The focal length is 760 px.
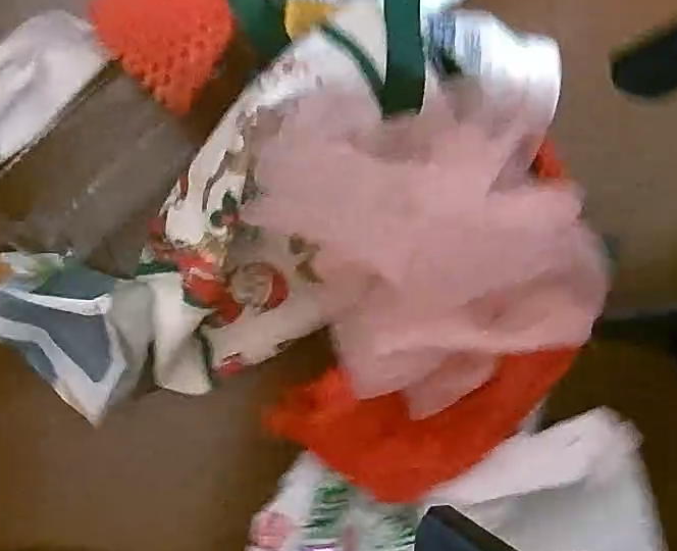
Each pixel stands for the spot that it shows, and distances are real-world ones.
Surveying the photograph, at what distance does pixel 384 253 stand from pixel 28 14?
0.256 metres

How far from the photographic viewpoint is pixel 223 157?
28.7cm

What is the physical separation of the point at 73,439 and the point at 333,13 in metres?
0.246

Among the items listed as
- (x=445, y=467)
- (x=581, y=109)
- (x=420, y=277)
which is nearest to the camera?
(x=420, y=277)

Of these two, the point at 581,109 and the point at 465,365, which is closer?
the point at 465,365

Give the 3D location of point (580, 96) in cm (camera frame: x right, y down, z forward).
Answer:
(13.2, -9.5, 38.7)

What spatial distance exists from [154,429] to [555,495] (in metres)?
0.200

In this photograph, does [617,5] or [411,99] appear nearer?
[411,99]

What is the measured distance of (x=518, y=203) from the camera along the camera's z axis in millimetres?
271

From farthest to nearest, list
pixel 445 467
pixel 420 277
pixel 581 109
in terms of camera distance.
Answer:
pixel 581 109
pixel 445 467
pixel 420 277

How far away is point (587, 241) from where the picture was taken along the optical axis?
274 millimetres

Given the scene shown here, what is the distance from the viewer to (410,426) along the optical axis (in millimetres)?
304

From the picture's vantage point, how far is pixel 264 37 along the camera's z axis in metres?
0.306

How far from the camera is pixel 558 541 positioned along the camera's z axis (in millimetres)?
342

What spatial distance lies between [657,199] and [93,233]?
29.8cm

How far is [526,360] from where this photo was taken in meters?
0.290

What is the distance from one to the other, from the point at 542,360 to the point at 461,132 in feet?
0.304

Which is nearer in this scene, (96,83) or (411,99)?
(411,99)

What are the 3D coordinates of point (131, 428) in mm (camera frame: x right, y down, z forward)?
(-104, 77, 372)

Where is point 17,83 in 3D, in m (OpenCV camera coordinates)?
(-0.161, -0.102, 0.360)

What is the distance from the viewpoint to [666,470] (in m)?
0.385

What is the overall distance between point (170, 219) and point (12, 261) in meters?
0.095

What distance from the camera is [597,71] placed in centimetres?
38.8
